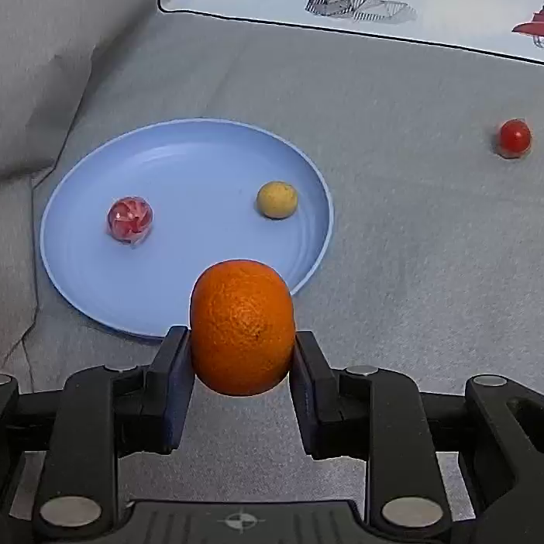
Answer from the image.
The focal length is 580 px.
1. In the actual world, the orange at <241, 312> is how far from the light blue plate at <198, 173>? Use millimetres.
about 322 mm
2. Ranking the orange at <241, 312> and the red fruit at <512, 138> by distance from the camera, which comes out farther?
the red fruit
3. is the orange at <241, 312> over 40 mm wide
no
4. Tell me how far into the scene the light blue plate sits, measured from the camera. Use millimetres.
about 445 mm
